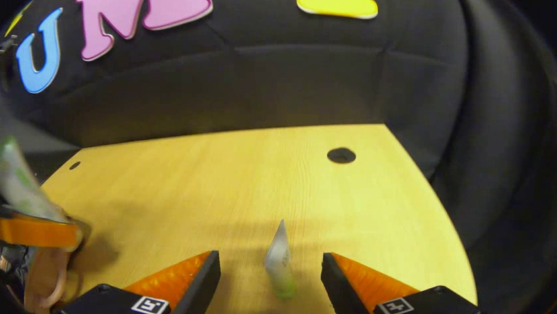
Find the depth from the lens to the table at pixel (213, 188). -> 0.363 meters
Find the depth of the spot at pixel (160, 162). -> 0.456 meters
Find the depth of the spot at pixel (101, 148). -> 0.566 meters
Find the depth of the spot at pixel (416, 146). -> 0.597 meters
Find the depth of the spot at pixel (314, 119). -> 0.544 meters
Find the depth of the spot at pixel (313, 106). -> 0.514 meters
